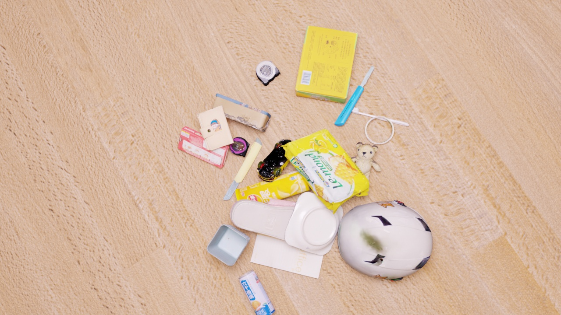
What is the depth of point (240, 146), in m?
1.204
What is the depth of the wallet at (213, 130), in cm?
116.8
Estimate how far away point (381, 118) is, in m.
1.202
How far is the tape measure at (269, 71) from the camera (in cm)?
125.0
